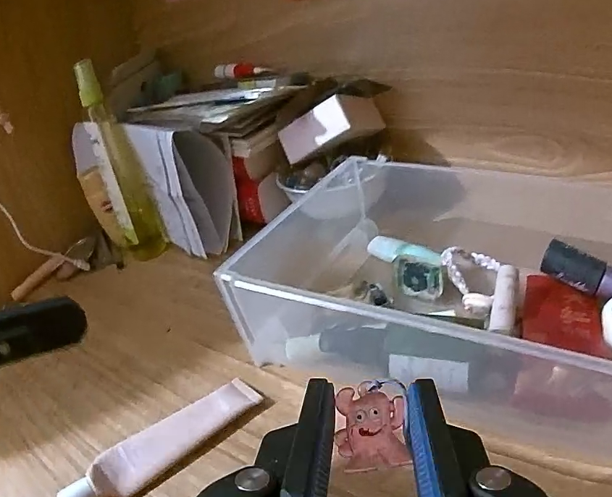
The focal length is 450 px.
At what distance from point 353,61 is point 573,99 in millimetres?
208

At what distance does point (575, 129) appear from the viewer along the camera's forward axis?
318mm

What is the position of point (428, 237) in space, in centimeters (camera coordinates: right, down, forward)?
(10.0, -1.0, 35.7)

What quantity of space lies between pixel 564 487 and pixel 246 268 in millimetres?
217

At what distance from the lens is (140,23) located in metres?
0.534

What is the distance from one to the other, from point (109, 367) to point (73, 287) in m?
0.172

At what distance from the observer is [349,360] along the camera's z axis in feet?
0.786

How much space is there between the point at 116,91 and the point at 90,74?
0.087 m

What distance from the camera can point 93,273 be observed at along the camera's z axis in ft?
1.545

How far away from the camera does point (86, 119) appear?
1.276 ft

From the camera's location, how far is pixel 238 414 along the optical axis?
0.258m

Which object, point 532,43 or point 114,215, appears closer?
point 532,43

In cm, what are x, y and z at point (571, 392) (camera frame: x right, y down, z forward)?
(11.1, 6.0, 15.8)

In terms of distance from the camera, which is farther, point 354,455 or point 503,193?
point 503,193

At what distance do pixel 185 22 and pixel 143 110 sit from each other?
0.138 m

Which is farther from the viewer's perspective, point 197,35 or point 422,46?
point 197,35

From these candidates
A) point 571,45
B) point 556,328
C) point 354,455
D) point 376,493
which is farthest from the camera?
point 571,45

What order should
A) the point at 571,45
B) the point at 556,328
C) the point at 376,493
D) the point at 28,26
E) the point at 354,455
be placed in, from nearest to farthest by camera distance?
the point at 354,455, the point at 376,493, the point at 556,328, the point at 571,45, the point at 28,26

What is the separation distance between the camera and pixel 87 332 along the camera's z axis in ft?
1.239

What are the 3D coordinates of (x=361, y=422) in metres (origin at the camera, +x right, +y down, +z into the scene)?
(0.015, 0.050, 0.120)

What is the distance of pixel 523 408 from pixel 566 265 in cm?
12.5

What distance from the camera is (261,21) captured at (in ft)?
1.437

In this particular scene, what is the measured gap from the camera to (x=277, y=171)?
0.430 metres
